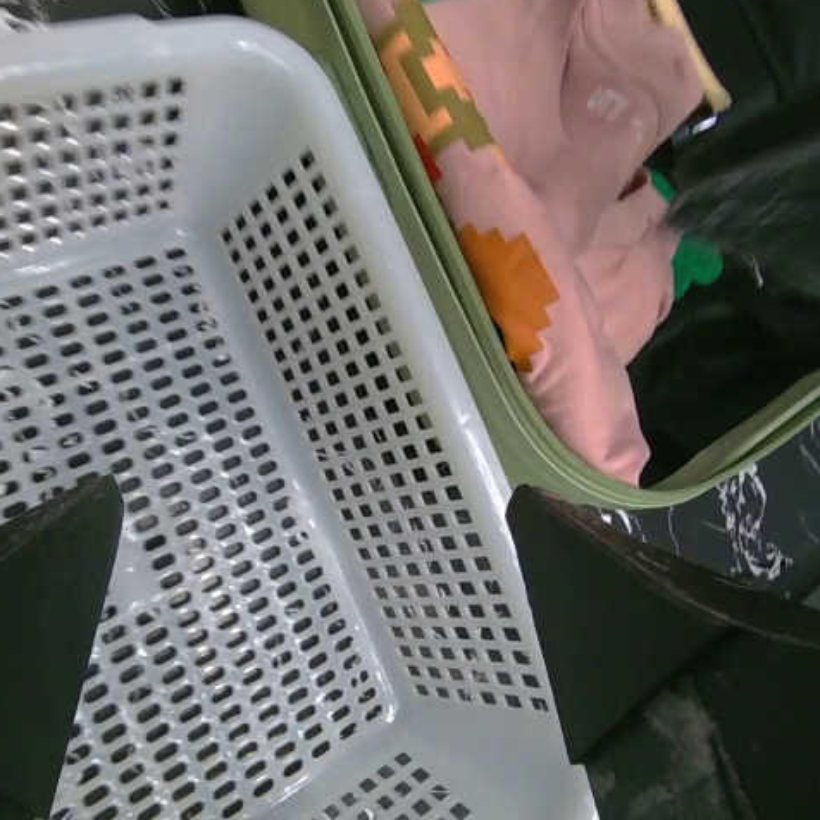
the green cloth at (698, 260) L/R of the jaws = Right
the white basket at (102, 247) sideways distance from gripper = Left: 10.4 cm
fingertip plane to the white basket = 17.7 cm
